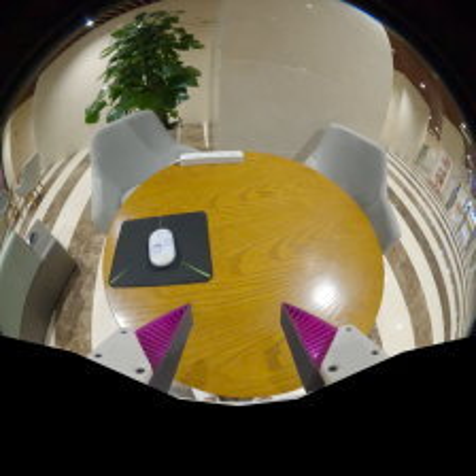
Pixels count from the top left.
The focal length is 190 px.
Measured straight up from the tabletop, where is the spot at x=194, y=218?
0.000 m
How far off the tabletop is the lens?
0.351 m
